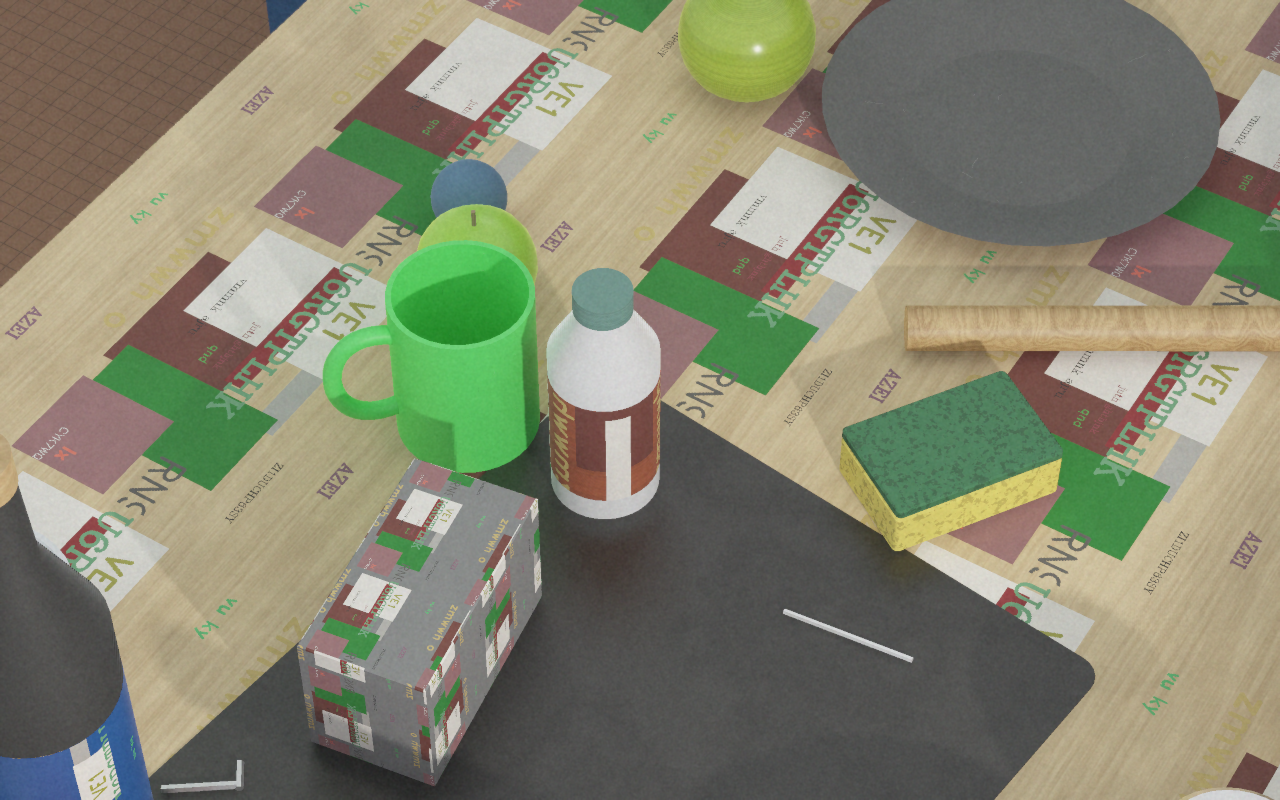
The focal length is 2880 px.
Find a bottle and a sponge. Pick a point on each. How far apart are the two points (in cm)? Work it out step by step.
Bottle: pixel (604, 400), depth ~ 141.4 cm
Sponge: pixel (950, 460), depth ~ 146.6 cm
Offset across the image ~ 17.8 cm
Depth offset = 146.6 - 141.4 = 5.2 cm
Total distance = sqrt(offset across the image**2 + depth offset**2) = sqrt(17.8**2 + 5.2**2) = 18.5 cm
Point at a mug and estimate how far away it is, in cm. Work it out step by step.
Position in the image: (454, 384)
Edge pixels: (403, 442), (514, 256)
Size in the image = sqrt((514 - 403)**2 + (442 - 256)**2) = 217 px
Real size ~ 11.7 cm
Depth = focal length * real size / size in the image = 2880 * 11.7 / 217 = 155.3 cm
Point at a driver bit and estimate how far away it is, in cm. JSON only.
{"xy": [848, 635], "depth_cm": 143.1}
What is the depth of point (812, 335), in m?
1.569
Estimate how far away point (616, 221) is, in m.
1.627
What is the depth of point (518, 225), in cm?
155.2
